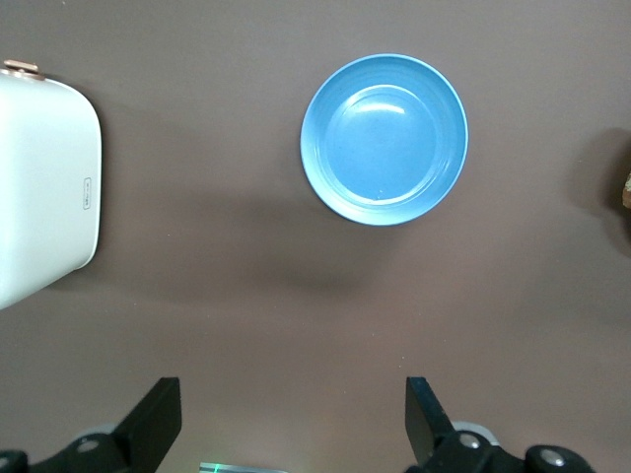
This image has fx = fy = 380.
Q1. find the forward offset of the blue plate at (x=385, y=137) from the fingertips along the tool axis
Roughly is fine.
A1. approx. 32 centimetres

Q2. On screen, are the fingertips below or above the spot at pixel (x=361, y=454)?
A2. above

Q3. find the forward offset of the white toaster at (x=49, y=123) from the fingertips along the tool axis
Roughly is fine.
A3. approx. 22 centimetres

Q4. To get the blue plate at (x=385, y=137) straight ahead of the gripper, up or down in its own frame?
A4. up

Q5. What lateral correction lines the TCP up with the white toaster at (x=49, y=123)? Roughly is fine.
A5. left: 25 centimetres

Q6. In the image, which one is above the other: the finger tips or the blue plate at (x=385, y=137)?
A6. the blue plate at (x=385, y=137)

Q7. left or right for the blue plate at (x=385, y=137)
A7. right

